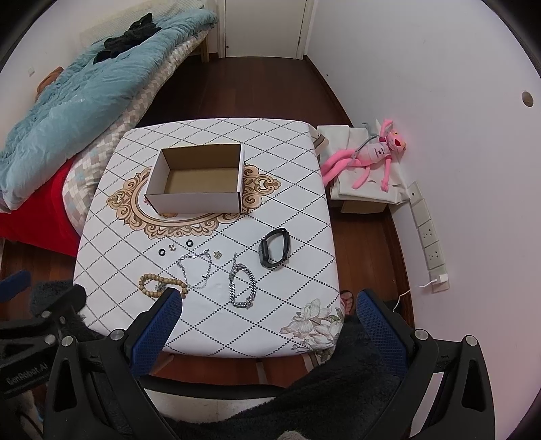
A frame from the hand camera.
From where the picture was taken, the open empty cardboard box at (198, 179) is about 0.43 m away.
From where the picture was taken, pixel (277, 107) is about 1.26 m away.
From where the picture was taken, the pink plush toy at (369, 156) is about 0.79 m away.
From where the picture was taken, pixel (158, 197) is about 0.34 m away.
